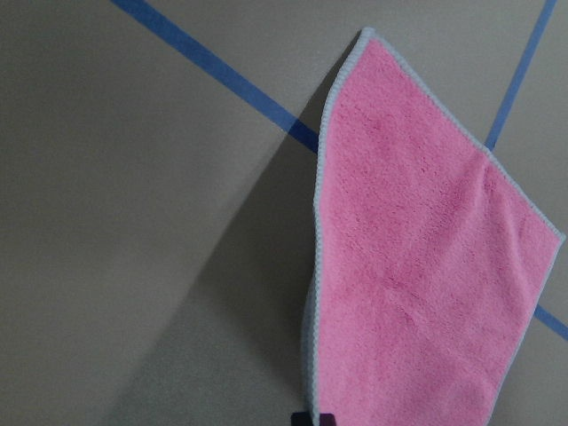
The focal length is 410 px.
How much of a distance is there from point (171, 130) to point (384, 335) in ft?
0.58

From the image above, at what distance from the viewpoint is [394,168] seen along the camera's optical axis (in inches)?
10.24

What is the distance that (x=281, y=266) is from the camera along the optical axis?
9.13 inches

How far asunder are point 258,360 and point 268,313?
26 mm

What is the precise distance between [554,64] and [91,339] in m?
0.38

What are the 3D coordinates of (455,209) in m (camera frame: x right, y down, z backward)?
(0.118, -0.003, -0.283)

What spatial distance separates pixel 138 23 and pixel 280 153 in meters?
0.09

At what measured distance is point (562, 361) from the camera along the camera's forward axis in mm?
345

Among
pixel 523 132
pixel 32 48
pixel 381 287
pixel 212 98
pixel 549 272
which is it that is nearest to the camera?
pixel 32 48

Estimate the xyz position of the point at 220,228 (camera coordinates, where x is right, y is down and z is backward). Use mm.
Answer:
(-33, 7, -217)

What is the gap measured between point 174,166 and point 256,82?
6.4 cm

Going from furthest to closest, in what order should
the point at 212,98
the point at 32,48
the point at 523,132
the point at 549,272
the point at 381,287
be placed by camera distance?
the point at 549,272 → the point at 523,132 → the point at 381,287 → the point at 212,98 → the point at 32,48

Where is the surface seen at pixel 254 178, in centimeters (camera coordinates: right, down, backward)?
(-1.6, -1.9, -22.3)

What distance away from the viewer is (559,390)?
0.35m

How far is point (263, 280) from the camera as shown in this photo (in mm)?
228

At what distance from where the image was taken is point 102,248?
0.19 meters

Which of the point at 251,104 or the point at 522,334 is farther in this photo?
the point at 522,334

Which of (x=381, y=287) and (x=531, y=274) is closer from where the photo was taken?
(x=381, y=287)

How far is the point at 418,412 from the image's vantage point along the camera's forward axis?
0.904 feet

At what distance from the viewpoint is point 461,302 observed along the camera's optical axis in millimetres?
290

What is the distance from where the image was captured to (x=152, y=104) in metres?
0.20

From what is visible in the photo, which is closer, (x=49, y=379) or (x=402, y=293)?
(x=49, y=379)

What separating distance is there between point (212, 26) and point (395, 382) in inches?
9.40
